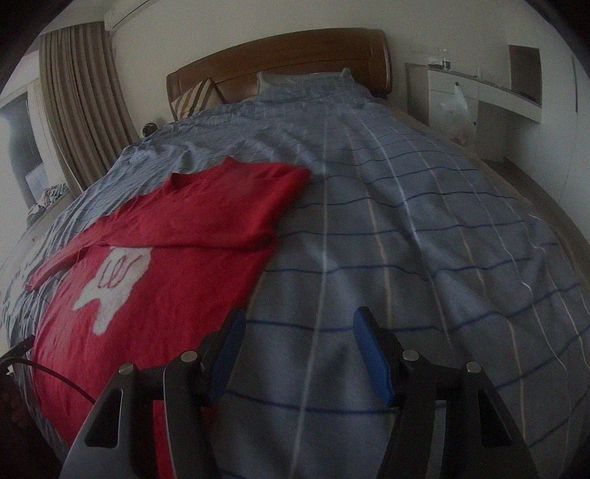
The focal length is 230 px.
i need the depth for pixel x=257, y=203 Approximately 9.7 in
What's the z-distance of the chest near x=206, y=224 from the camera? Approximately 9.1 in
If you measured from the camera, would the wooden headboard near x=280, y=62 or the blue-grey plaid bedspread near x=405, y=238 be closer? The blue-grey plaid bedspread
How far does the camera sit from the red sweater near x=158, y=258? Approximately 8.2 in
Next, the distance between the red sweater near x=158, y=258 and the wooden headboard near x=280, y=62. Approximately 65.7 in
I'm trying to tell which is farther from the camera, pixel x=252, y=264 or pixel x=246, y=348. Pixel x=252, y=264
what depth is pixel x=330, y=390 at Approximately 4.2 in
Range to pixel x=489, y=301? Approximately 4.6 in
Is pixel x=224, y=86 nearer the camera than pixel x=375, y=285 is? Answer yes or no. No
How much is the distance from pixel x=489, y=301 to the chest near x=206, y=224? Approximately 10.7 in
